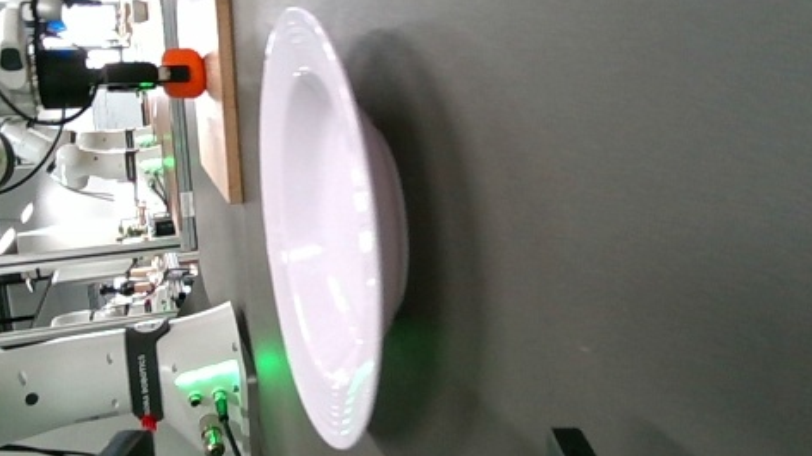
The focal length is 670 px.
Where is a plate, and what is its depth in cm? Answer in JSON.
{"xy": [332, 197], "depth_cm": 37.3}
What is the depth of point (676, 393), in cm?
15.4
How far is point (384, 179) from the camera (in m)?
0.286
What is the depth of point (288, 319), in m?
0.412
